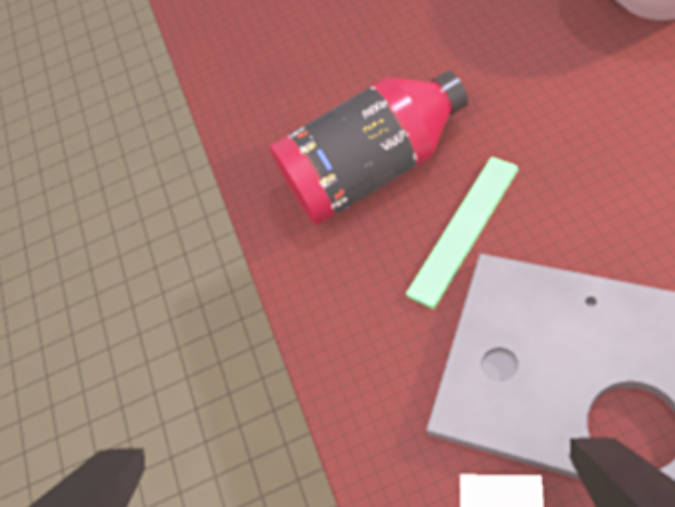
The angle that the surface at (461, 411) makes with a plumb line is 90°.
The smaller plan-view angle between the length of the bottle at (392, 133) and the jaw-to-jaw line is 28°.
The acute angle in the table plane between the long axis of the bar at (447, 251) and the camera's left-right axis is 57°.
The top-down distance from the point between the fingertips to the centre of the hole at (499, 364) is 15 cm.
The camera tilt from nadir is 33°.
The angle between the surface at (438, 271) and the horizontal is 1°.
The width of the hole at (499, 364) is 2 cm.
